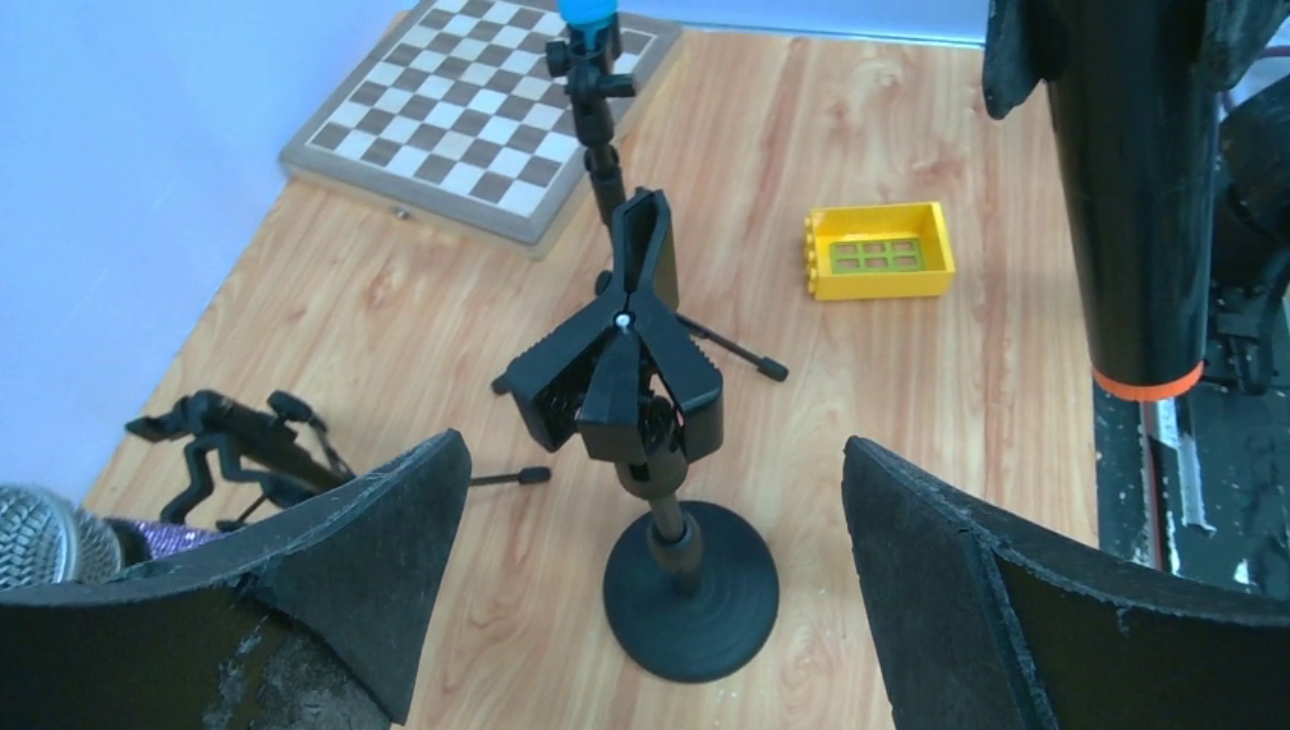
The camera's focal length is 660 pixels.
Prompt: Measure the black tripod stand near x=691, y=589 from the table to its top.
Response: 30.0 centimeters.

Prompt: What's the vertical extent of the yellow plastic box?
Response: 3.0 centimeters.

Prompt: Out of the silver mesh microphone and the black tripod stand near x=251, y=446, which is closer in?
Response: The silver mesh microphone.

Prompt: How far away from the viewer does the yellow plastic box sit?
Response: 51.6 centimeters.

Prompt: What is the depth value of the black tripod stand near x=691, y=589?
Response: 39.5 centimeters.

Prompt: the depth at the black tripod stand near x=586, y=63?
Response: 32.7 centimeters.

